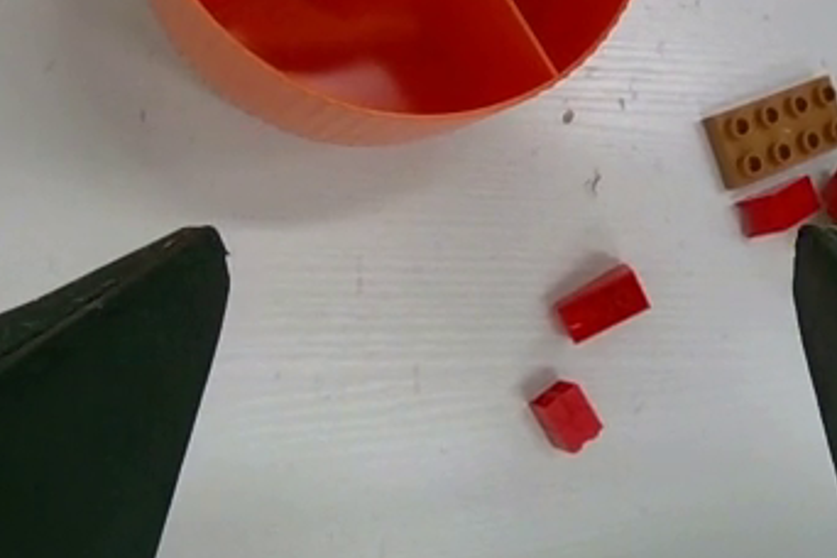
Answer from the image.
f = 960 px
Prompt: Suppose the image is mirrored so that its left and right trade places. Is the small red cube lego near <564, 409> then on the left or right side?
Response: left

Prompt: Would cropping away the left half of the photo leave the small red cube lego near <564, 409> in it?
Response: yes

